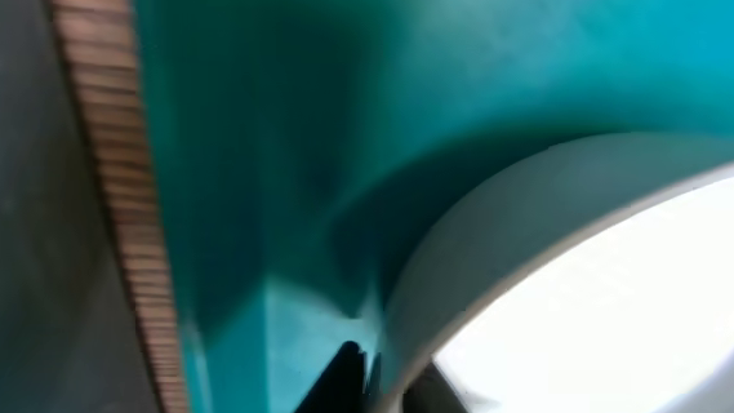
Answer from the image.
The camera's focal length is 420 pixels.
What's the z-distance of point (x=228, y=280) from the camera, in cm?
Approximately 9.8 centimetres.
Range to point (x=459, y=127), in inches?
Its depth is about 3.3 inches.
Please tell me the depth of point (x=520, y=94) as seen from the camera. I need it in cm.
I'd say 8.2 centimetres.
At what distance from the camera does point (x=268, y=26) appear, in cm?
It's 7.5 centimetres away.
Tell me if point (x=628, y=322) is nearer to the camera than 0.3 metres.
yes
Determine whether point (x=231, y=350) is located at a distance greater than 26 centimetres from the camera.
no
